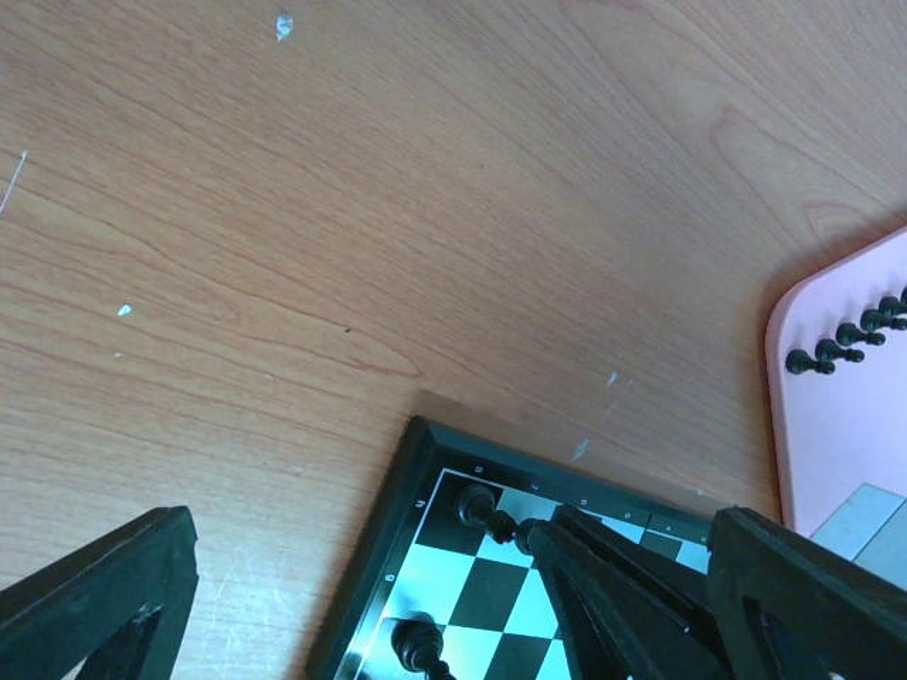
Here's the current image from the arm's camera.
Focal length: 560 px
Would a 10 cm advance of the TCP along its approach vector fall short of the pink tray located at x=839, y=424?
Yes

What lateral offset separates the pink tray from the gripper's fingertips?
Right: 26.4 cm

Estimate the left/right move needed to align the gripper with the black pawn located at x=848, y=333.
Right: 25.1 cm

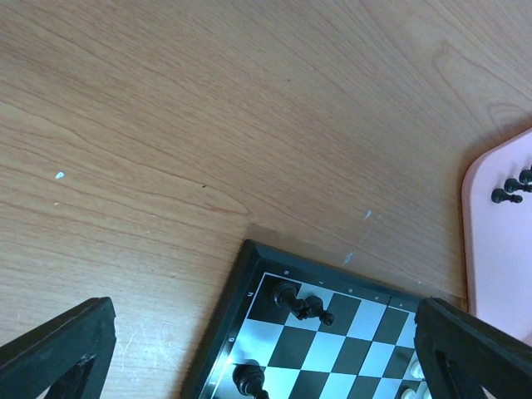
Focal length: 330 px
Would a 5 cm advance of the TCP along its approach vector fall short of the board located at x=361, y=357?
Yes

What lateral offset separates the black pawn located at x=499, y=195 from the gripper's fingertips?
Right: 23.7 cm

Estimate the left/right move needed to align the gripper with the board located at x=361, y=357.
Right: 8.0 cm

